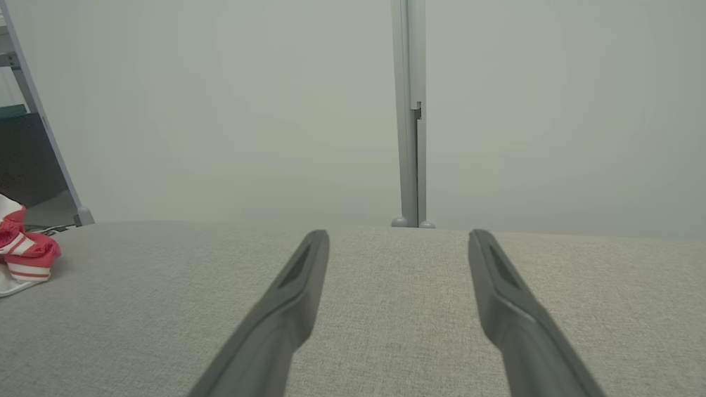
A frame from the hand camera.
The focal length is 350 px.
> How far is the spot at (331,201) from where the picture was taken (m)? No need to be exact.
0.84 meters
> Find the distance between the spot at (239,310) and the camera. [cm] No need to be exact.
32 centimeters
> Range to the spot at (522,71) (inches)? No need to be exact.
24 inches
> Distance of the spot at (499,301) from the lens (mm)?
74 millimeters
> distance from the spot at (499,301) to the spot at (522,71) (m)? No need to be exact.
0.65 meters
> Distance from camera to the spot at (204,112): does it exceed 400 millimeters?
Yes
